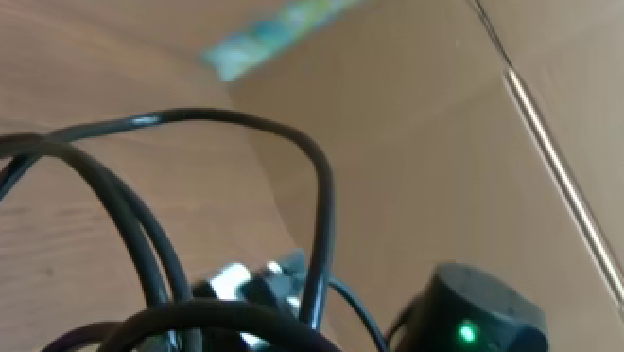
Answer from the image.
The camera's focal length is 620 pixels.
What's the distance to the spot at [174, 93] from the camera position?
[1] 3.015 m [2] 0.906 m [3] 1.352 m [4] 2.019 m
2

The spot at [532, 203]: more than 2 m from the lens or not?
[1] Yes [2] No
2

What's the camera-distance offset of the spot at [339, 53] beyond the spot at [615, 16]?
[1] 0.299 m [2] 0.096 m [3] 0.169 m [4] 0.054 m
3

Does the gap between the lens and the spot at [358, 65] exceed 0.7 m?
[1] No [2] Yes
2

